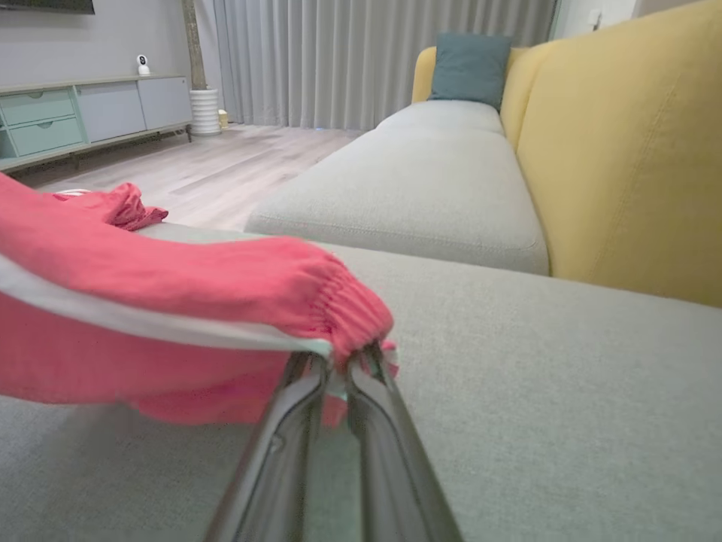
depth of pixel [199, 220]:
1.56 m
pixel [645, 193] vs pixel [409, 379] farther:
Pixel [645, 193]
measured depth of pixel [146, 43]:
2.90 m
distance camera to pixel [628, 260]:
0.52 m
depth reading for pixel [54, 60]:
2.22 m
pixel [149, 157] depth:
2.56 m
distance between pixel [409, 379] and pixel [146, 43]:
3.67 m
